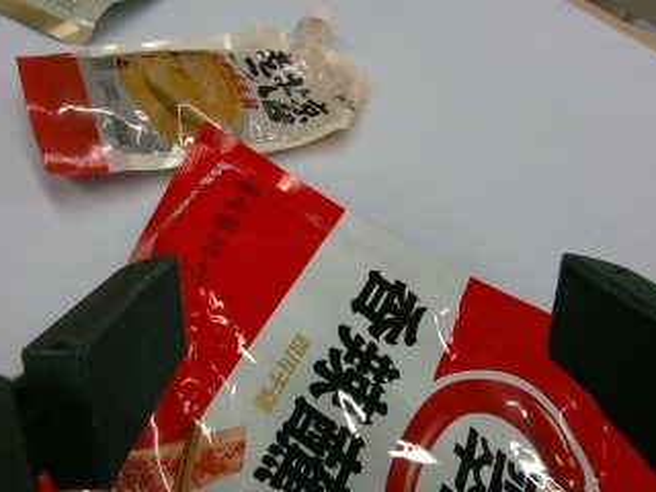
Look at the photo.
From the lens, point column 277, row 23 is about 0.28m away.
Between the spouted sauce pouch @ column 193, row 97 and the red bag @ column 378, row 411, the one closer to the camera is the red bag.
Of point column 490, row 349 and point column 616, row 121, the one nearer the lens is point column 490, row 349.
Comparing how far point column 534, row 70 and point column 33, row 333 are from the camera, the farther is point column 534, row 70.
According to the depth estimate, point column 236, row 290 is 0.14m from the camera.
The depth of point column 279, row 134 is 0.21m.
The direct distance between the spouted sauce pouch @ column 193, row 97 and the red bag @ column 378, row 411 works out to 0.15m.
